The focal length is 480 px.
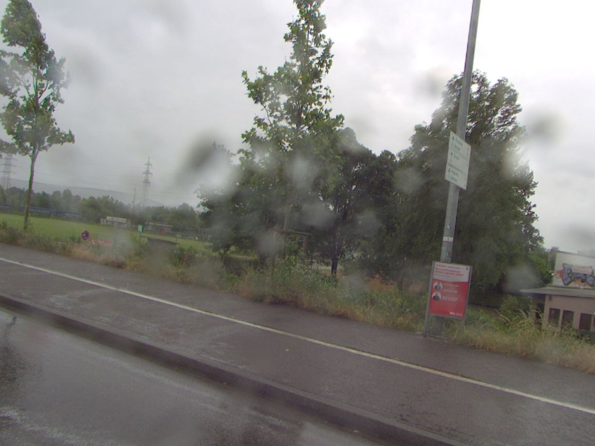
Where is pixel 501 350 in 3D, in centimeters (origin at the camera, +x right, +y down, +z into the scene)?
(328, 197, 747)

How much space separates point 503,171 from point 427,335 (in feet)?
96.6

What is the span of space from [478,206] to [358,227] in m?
9.94

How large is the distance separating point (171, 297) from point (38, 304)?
7.52 ft

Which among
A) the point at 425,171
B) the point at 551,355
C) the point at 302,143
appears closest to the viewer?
the point at 551,355

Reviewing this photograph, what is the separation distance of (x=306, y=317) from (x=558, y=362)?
4.23 m

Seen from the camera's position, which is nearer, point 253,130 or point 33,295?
point 33,295

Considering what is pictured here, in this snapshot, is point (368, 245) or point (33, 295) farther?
point (368, 245)

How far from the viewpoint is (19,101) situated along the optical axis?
59.1 ft

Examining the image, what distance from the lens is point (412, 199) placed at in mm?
32048

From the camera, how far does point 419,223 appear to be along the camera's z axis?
35.6 metres

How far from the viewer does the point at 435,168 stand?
32027 mm

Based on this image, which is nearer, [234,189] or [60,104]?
[60,104]

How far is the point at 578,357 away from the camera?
687 centimetres

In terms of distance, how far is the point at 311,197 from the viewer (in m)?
39.7

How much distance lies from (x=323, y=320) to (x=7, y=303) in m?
4.96

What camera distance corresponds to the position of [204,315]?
7837mm

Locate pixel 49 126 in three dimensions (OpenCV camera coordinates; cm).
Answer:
(-844, -316, 1724)

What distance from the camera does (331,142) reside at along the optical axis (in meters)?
10.8

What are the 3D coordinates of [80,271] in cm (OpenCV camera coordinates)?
(-505, 110, 1154)

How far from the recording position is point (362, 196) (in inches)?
1613

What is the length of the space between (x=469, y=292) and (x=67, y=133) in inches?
596

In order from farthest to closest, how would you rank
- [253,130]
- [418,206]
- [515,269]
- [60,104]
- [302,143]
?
[515,269] > [418,206] > [60,104] > [302,143] > [253,130]
